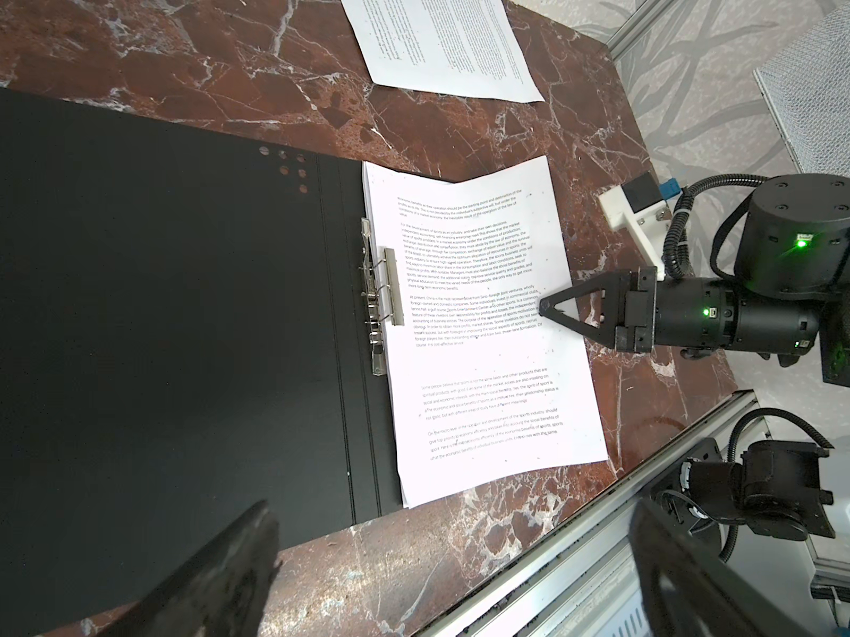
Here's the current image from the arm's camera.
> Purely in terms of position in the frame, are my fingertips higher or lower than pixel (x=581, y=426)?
In the frame, the fingertips appear lower than pixel (x=581, y=426).
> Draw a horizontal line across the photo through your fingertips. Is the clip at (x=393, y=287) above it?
Yes.
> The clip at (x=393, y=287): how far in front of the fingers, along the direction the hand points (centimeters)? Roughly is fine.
Close to 23 cm.
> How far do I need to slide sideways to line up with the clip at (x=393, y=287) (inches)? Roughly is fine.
Estimate: 2 in to the left.
